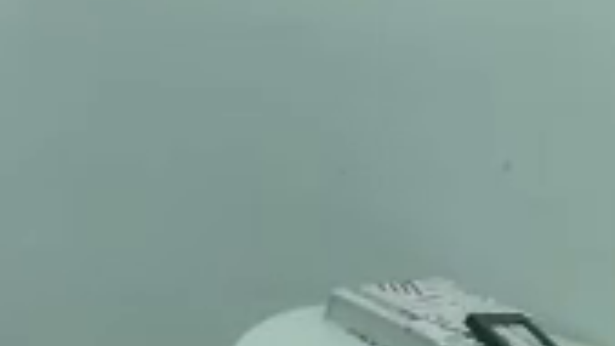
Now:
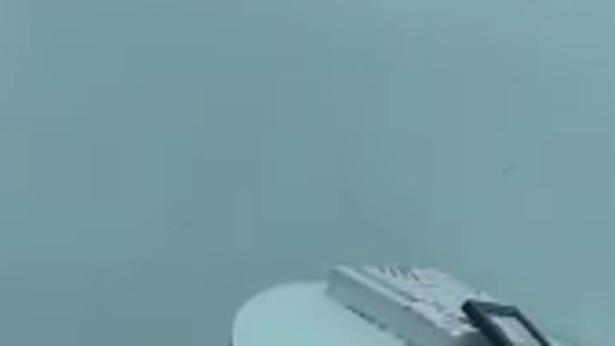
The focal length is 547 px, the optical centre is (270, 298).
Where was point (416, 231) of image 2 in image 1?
[417, 240]
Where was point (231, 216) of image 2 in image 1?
[229, 240]
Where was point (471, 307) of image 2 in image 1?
[475, 321]
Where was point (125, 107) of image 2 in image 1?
[115, 138]
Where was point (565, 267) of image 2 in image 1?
[573, 264]
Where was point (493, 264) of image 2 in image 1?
[498, 267]
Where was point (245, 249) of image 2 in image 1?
[247, 272]
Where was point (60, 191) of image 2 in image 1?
[59, 227]
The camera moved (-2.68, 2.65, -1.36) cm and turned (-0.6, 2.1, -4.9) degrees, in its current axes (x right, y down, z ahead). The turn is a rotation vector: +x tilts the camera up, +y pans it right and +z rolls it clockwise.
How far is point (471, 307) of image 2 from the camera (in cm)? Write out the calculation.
Match in image 1: (475, 321)
Lens distortion: too large to triangulate
Depth: about 57.8 cm
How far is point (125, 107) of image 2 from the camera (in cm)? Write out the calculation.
Match in image 1: (115, 138)
Lens distortion: too large to triangulate
Depth: about 101.6 cm
